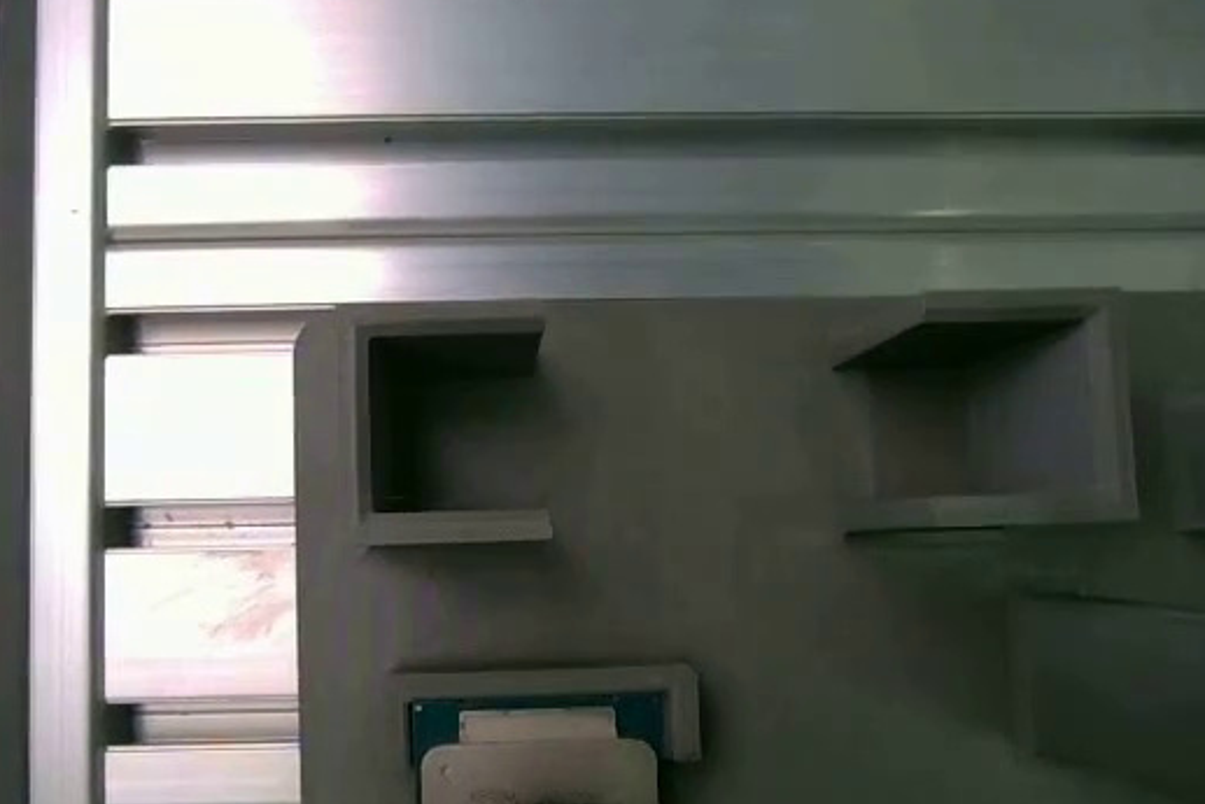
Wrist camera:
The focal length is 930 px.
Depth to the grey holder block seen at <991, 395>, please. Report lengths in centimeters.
That's 17 cm.
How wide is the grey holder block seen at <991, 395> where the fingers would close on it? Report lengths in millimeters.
Best guess: 48 mm.
